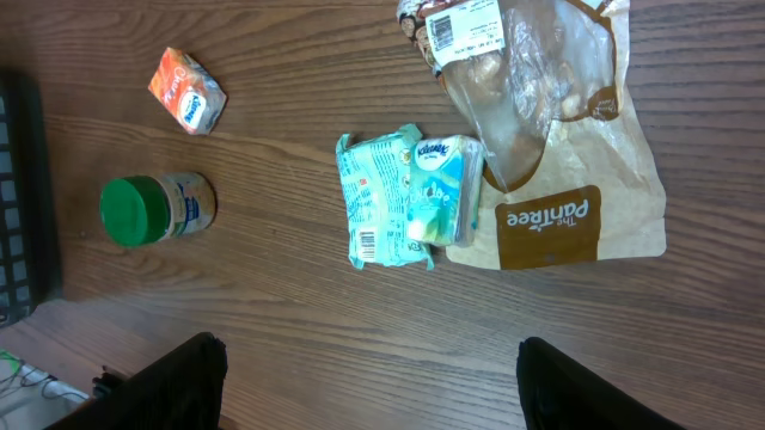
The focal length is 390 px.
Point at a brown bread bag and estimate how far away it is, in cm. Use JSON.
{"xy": [562, 155], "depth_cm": 25.9}
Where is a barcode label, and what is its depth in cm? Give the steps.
Position in the image: (464, 28)
Opposite edges: (430, 44), (501, 19)
Apparent size = √((501 - 430)² + (44 - 19)²) = 75 px
Real size ≈ 4.8 cm
Depth = focal length × real size / apparent size = 390 × 4.8 / 75 = 25.0 cm
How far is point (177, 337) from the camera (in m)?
0.491
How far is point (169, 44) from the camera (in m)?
0.414
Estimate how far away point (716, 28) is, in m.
0.238
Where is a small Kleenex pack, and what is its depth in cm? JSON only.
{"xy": [441, 190], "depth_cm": 26.3}
